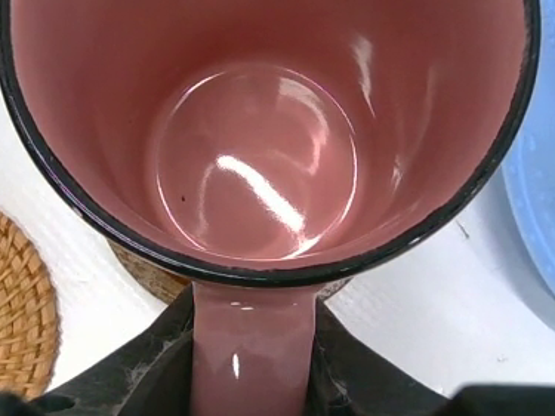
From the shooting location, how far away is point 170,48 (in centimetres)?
13.4

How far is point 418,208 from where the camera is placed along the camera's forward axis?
0.316ft

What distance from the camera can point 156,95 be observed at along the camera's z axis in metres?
0.140

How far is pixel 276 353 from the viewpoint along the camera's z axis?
9.0 centimetres

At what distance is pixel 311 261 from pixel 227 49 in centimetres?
7.7

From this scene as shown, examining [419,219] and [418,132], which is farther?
[418,132]

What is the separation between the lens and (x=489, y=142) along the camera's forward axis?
9.1 cm

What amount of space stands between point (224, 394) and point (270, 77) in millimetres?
89

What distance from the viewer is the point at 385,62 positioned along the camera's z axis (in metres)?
0.129

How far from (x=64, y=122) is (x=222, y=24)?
0.177ft

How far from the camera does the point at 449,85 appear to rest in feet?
0.361

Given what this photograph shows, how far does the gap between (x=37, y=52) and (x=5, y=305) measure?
13.9 cm

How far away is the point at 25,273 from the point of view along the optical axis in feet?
0.677

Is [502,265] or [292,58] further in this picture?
[502,265]

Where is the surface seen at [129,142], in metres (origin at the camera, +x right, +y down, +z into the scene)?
(-0.034, -0.015, 0.133)

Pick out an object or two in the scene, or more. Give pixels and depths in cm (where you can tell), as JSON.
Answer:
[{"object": "dark-red mug", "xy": [264, 71], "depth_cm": 15.2}, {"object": "darker brown coaster", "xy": [141, 268]}]

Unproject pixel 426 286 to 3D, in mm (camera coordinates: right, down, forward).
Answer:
(56, 30, 219)

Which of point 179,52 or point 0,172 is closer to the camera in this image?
point 179,52
